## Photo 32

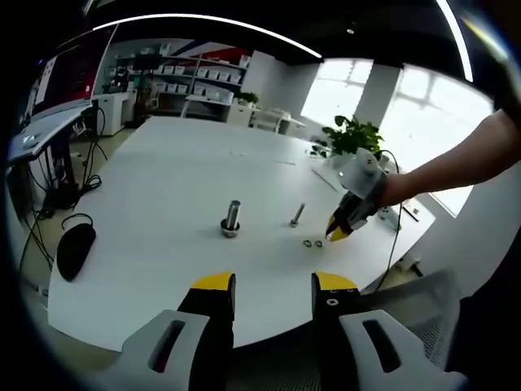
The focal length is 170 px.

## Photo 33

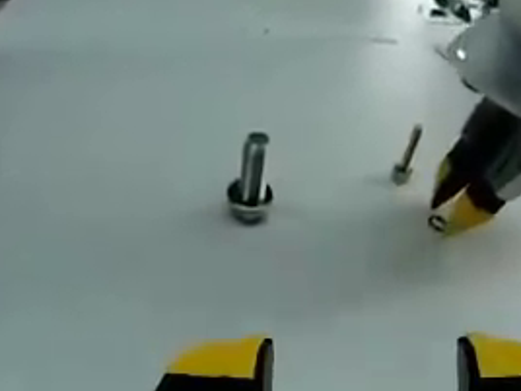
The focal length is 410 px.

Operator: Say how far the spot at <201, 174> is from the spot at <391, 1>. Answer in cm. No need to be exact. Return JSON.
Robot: {"answer_cm": 89}
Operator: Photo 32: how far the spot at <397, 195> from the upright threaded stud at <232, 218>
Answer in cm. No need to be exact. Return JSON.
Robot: {"answer_cm": 30}
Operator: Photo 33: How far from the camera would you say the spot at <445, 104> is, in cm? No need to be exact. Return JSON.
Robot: {"answer_cm": 53}
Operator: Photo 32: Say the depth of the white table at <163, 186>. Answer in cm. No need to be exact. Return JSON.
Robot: {"answer_cm": 35}
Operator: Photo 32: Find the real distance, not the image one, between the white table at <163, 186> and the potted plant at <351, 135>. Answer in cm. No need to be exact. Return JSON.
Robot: {"answer_cm": 100}
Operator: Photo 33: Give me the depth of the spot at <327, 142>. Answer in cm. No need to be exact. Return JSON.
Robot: {"answer_cm": 41}
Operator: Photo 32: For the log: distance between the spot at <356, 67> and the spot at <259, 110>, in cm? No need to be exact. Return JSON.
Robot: {"answer_cm": 233}
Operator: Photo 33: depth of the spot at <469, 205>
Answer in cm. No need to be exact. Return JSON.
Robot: {"answer_cm": 29}
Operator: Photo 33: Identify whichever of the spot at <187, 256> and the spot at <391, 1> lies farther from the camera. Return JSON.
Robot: {"answer": "spot at <391, 1>"}
